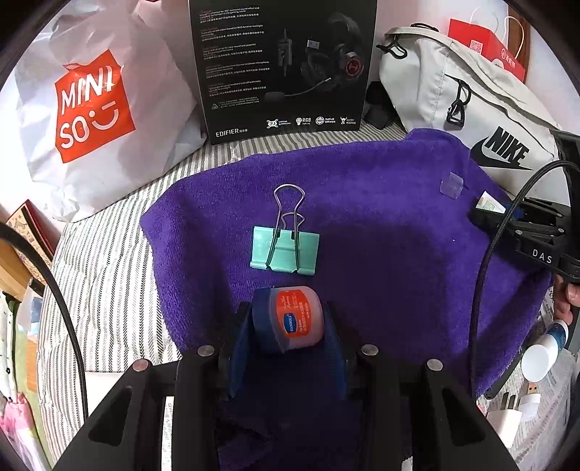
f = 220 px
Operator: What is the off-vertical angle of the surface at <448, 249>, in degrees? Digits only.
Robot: 89
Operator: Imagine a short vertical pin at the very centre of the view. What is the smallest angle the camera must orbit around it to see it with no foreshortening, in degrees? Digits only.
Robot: 52
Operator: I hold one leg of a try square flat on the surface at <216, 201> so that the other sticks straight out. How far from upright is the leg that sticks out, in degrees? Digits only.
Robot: 39
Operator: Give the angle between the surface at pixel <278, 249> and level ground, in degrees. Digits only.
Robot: 45
